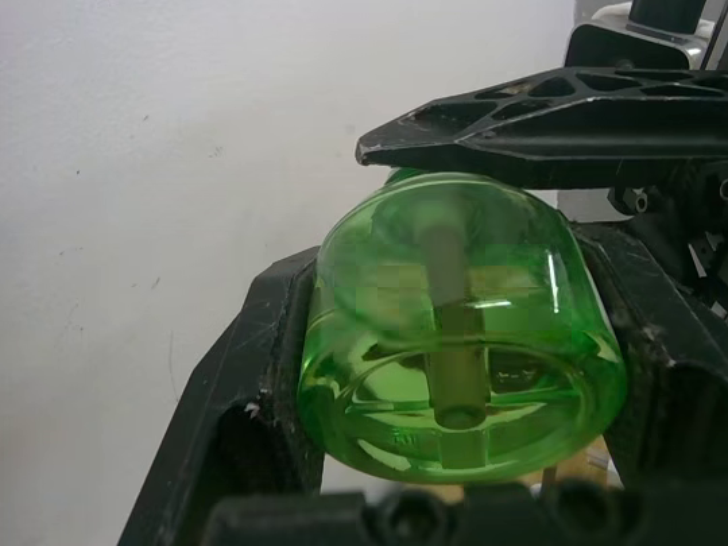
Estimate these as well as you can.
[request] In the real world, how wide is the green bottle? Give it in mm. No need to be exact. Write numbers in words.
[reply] forty millimetres
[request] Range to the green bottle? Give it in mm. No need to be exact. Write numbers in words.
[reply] sixty-eight millimetres
